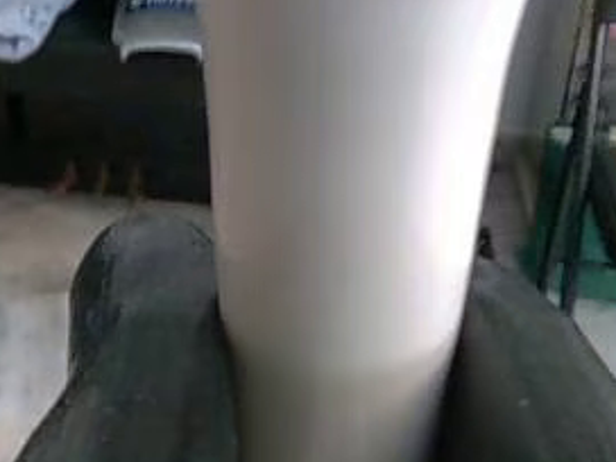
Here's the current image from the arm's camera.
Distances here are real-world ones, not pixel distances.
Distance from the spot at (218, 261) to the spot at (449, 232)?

1.9cm

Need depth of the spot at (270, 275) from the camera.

7.0cm

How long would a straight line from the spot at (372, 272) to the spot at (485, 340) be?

1.8cm

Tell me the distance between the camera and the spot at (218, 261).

7.5cm

